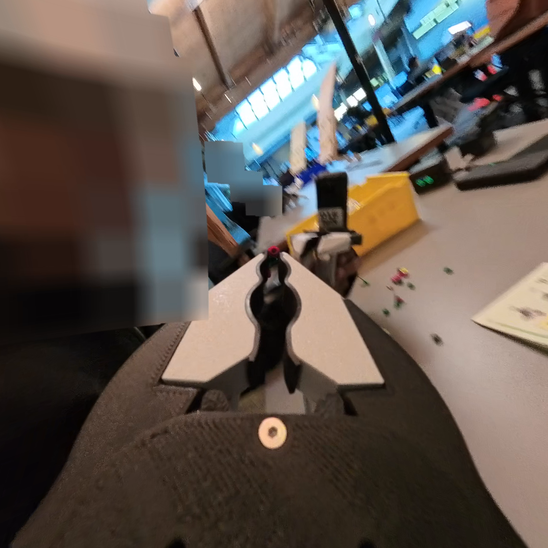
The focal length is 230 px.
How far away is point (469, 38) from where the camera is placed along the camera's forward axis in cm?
214.4

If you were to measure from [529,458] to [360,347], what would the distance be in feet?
0.634

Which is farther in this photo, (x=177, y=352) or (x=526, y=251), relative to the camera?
(x=526, y=251)

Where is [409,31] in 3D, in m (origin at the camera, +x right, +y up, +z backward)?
(2.861, 5.111, -4.846)

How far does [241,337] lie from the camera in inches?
3.04

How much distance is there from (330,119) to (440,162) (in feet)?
2.880

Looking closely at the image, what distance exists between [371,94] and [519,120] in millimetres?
1966

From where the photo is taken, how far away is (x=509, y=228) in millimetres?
323

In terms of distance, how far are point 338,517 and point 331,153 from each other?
1.398 meters

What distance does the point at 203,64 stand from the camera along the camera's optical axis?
4.344 meters

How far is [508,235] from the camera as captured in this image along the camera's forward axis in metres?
0.315

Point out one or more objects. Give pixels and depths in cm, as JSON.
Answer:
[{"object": "paper booklet", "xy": [519, 308], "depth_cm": 22.8}, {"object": "yellow bin", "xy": [382, 213], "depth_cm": 48.0}]

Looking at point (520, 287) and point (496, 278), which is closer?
point (520, 287)

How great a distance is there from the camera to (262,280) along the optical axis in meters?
0.105

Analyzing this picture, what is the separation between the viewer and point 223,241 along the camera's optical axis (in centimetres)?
196.7

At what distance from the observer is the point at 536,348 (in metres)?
0.199

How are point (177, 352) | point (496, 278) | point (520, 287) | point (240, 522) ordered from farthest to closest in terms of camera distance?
point (496, 278)
point (520, 287)
point (177, 352)
point (240, 522)

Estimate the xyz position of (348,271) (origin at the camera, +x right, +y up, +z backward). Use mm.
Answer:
(102, 4, -315)
